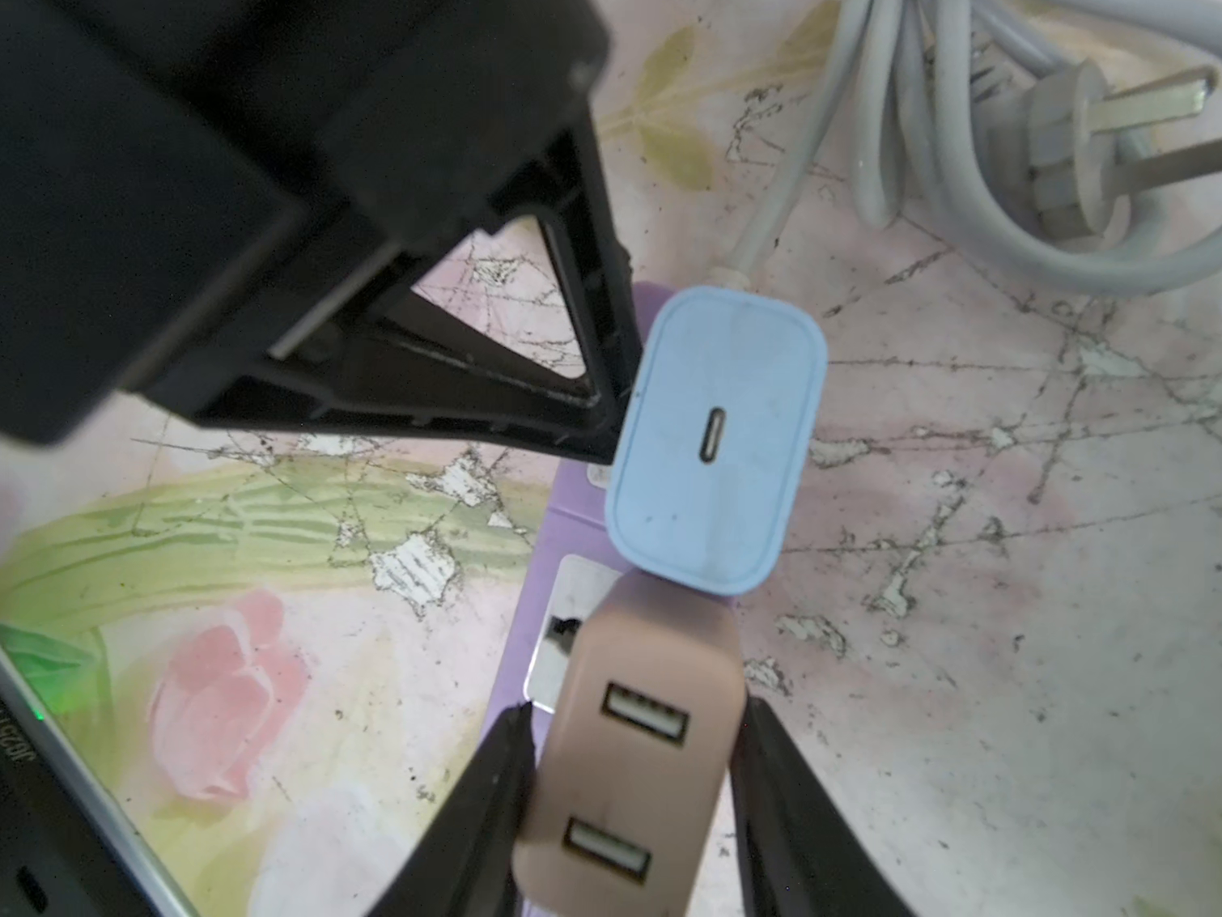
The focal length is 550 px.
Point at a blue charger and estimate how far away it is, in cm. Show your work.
Location: (734, 365)
Endpoints: (626, 415), (804, 462)
Size in the image = sqrt((804 - 626)^2 + (462 - 415)^2) = 184 px
Physical size: about 2.7 cm
Distance from the camera = focal length * physical size / size in the image = 550 * 2.7 / 184 = 8.1 cm
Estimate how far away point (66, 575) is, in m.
0.197
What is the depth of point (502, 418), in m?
0.098
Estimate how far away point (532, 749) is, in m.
0.091
